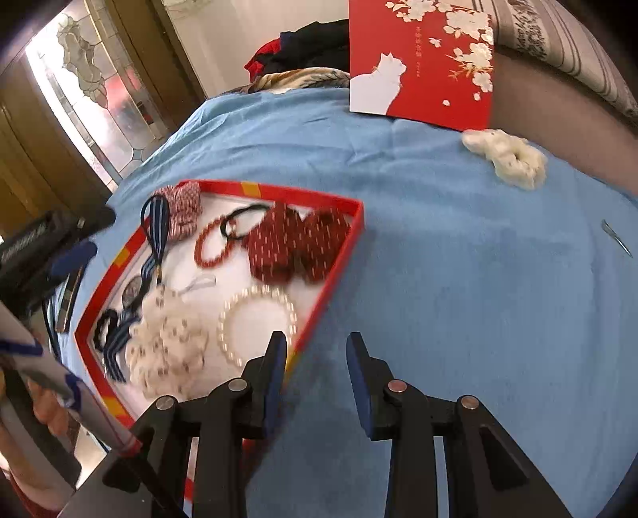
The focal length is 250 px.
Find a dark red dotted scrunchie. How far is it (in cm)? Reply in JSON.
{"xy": [295, 247], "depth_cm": 16.4}
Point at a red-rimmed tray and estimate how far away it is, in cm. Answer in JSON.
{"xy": [343, 256], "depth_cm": 17.3}
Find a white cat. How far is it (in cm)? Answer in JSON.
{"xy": [380, 86], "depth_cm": 29.7}
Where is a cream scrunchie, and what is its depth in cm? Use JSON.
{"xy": [507, 157], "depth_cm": 20.2}
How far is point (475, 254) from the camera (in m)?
0.17
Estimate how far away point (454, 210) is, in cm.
20.3
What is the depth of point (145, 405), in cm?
15.7
